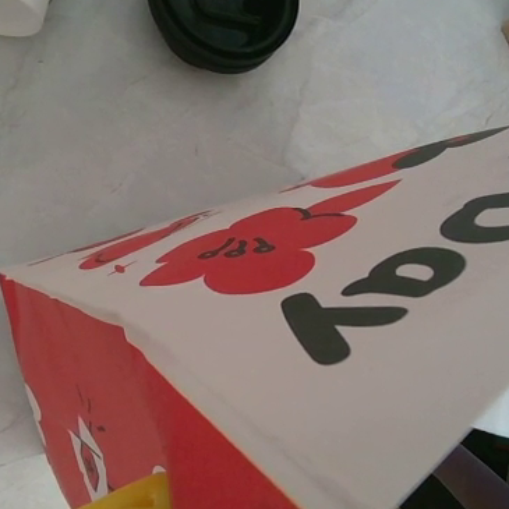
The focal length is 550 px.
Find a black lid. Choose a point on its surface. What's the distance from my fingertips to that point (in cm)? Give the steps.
Where the fingertips would meet: at (192, 506), depth ≈ 9.3 cm
Black lid: at (225, 14), depth ≈ 33.0 cm
Forward = object depth − fingertip depth = 33.0 − 9.3 = 23.7 cm
Right of the fingertips ≈ 2.2 cm
Down from the fingertips ≈ -20.8 cm
Distance = √(forward² + right² + down²) = √(23.7² + 2.2² + (-20.8)²) = 31.6 cm
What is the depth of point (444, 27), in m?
0.409
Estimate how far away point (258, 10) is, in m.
0.335
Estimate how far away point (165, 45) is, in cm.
33.7
